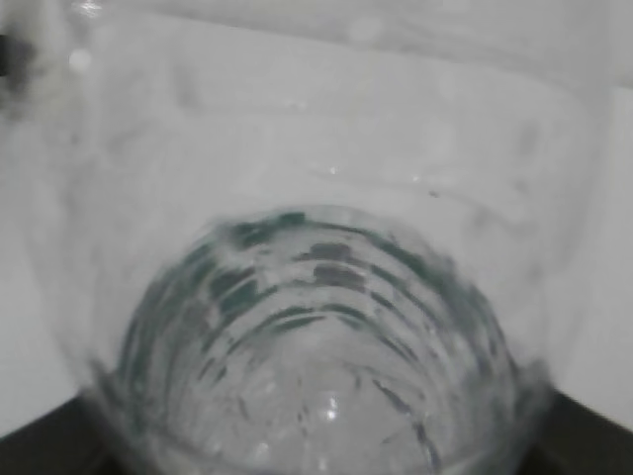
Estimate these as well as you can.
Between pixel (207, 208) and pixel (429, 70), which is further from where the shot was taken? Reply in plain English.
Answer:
Pixel (429, 70) is further away.
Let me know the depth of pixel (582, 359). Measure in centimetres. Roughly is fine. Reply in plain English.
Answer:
Maybe 22 centimeters.
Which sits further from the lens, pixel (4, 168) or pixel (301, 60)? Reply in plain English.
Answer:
Pixel (301, 60) is further.
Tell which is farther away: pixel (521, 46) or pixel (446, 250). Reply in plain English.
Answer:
Pixel (521, 46) is further away.
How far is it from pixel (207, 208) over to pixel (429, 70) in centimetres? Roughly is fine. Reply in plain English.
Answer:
I get 25 centimeters.
